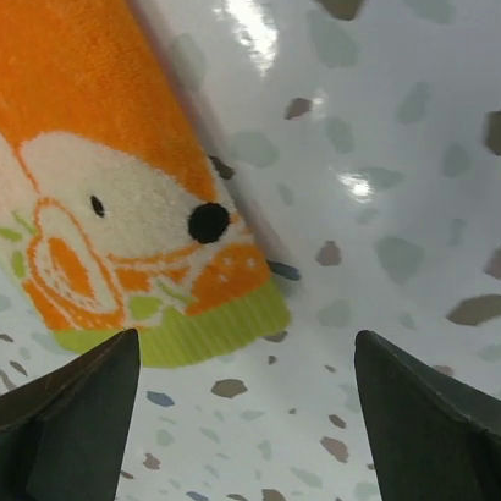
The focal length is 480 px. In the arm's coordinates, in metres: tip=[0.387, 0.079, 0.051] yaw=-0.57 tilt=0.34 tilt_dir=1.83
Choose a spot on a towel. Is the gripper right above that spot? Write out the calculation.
Towel: at (29, 94)
Spot straight below the gripper: (269, 282)
Offset right in the picture ≈ -0.083 m
Offset up in the picture ≈ 0.059 m
Picture right, in the arm's axes = (cos(yaw), sin(yaw)) = (cos(-0.57), sin(-0.57)) = (0.842, -0.540)
Picture up, in the arm's axes = (-sin(yaw), cos(yaw)) = (0.540, 0.842)
Move = offset right · picture right + offset up · picture up = -0.083 · (0.842, -0.540) + 0.059 · (0.540, 0.842) = (-0.038, 0.094) m
Goal = tip + move = (0.387, 0.079) + (-0.038, 0.094) = (0.349, 0.173) m
Length of the move = √((-0.038)² + 0.094²) = 0.101 m
Lined up (within 0.02 m)? 0.101 ≥ 0.02, so no
